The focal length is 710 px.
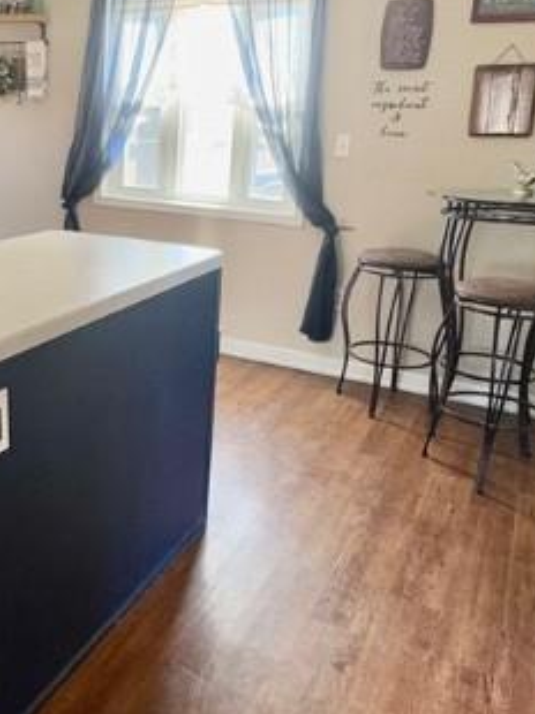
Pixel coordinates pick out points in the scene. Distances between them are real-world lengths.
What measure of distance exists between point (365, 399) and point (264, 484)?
44.3 inches

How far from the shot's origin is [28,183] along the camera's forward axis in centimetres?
443

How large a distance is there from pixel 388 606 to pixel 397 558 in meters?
0.26

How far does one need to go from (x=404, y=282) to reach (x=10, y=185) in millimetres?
2624

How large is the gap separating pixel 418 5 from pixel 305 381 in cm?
195

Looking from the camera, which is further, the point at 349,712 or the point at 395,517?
the point at 395,517

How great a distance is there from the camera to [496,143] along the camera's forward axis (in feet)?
11.4

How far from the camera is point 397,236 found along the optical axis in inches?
148

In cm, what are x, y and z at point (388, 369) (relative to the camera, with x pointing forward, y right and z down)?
(395, 58, 4)

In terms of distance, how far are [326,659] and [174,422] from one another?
29.0 inches

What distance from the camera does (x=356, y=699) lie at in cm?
191

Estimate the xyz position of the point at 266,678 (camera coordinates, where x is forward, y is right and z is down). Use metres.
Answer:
(1.92, -0.03, 0.80)

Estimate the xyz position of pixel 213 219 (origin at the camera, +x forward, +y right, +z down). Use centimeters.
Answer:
(413, -35, -83)

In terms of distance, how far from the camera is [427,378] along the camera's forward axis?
392 cm

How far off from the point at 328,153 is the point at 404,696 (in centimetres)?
265

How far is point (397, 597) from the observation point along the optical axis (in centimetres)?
232

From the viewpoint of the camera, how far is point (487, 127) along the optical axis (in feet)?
11.4

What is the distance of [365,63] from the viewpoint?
3590mm

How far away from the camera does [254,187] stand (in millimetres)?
4049
